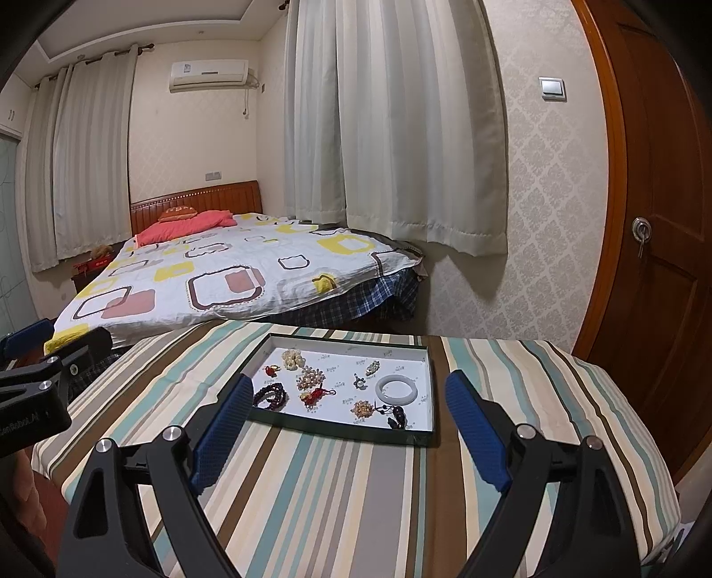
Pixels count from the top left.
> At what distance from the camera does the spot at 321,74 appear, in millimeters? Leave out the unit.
1088
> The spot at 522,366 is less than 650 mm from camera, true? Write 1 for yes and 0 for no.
1
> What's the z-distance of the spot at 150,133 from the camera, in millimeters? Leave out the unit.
1710
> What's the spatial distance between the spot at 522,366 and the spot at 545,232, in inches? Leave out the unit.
19.3
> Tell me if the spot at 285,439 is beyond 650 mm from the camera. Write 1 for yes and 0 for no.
0
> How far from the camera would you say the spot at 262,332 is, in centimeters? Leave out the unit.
64.8
